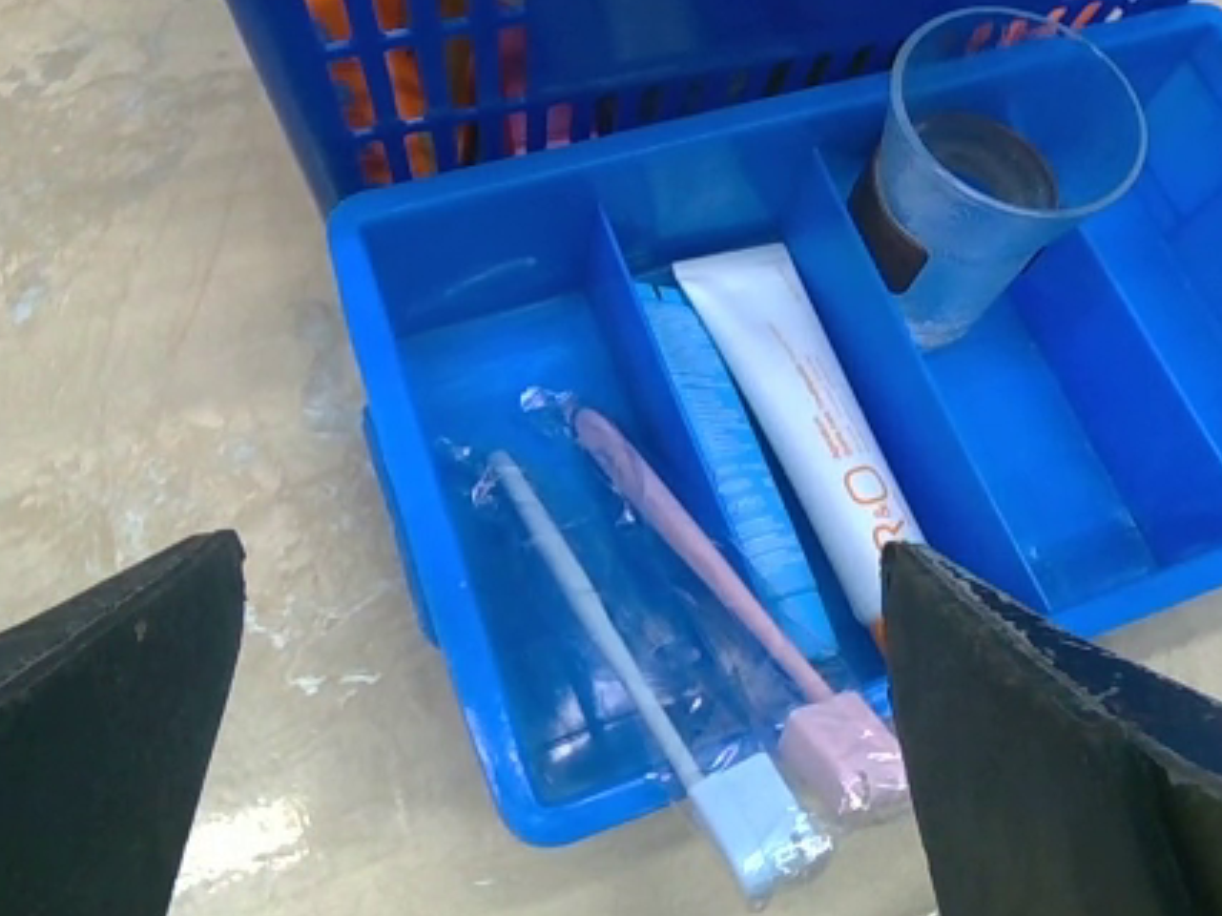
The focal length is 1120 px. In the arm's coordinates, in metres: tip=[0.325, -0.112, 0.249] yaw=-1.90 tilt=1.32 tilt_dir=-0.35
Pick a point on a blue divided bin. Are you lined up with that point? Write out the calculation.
Blue divided bin: at (1220, 385)
Going straight down, the gripper lands at: (536, 750)
Offset right in the picture ≈ 0.271 m
Offset up in the picture ≈ 0.156 m
Picture right, in the arm's axes = (cos(yaw), sin(yaw)) = (cos(-1.90), sin(-1.90)) = (-0.323, -0.946)
Picture up, in the arm's axes = (-sin(yaw), cos(yaw)) = (0.946, -0.323)
Move = offset right · picture right + offset up · picture up = 0.271 · (-0.323, -0.946) + 0.156 · (0.946, -0.323) = (0.060, -0.307) m
New position = tip + move = (0.325, -0.112) + (0.060, -0.307) = (0.385, -0.419) m
Length of the move = √(0.060² + (-0.307)²) = 0.313 m
Lined up (within 0.02 m)? 0.313 ≥ 0.02, so no
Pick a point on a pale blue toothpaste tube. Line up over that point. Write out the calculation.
Pale blue toothpaste tube: at (762, 536)
Going straight down, the gripper lands at: (536, 750)
Offset right in the picture ≈ 0.074 m
Offset up in the picture ≈ 0.078 m
Picture right, in the arm's axes = (cos(yaw), sin(yaw)) = (cos(-1.90), sin(-1.90)) = (-0.323, -0.946)
Picture up, in the arm's axes = (-sin(yaw), cos(yaw)) = (0.946, -0.323)
Move = offset right · picture right + offset up · picture up = 0.074 · (-0.323, -0.946) + 0.078 · (0.946, -0.323) = (0.050, -0.095) m
New position = tip + move = (0.325, -0.112) + (0.050, -0.095) = (0.375, -0.207) m
Length of the move = √(0.050² + (-0.095)²) = 0.107 m
Lined up to begin with (within 0.02 m)? 0.107 ≥ 0.02, so no
